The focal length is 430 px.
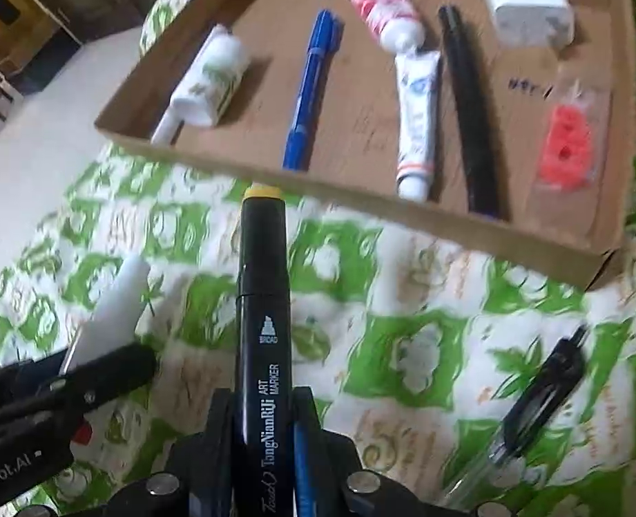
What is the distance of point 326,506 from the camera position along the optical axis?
7.0 cm

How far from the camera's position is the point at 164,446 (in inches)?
6.79

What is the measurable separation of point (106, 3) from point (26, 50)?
29.39 inches

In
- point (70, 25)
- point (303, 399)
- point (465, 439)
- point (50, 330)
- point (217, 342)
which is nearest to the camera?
point (303, 399)

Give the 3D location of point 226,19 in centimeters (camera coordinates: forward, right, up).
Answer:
(31.4, -7.1, 20.5)

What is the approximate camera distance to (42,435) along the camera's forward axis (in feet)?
0.328

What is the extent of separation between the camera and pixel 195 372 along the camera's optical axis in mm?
187

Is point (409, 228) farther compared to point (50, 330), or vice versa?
point (50, 330)

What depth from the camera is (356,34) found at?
24.7cm

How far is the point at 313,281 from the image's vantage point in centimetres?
19.0

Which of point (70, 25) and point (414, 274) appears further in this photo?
point (70, 25)

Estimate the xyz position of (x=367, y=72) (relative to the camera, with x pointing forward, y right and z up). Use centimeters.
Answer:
(22.7, 3.0, 10.7)

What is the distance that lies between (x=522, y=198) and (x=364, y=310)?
84 millimetres

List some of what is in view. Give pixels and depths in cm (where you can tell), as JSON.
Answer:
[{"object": "black art marker", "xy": [261, 274], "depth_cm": 11.6}, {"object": "clear pen", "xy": [520, 426]}, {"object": "shallow cardboard tray", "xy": [333, 184], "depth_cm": 16.3}]

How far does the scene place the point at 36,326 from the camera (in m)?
0.236

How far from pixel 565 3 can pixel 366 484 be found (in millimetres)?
240

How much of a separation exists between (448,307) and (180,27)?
0.929ft

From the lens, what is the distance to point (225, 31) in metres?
0.302
